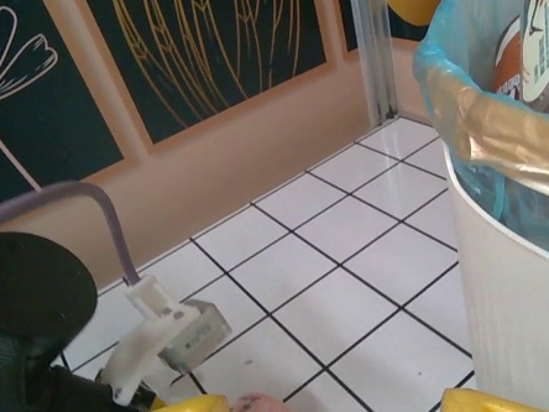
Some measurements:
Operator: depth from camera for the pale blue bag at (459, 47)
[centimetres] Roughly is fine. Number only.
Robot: 23
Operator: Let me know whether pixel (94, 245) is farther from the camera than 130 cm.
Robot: Nope
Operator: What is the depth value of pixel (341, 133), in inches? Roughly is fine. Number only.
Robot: 34
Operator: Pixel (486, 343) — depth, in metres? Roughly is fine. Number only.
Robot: 0.26
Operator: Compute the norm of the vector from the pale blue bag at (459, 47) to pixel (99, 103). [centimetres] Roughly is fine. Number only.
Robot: 52
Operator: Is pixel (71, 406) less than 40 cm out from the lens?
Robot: Yep
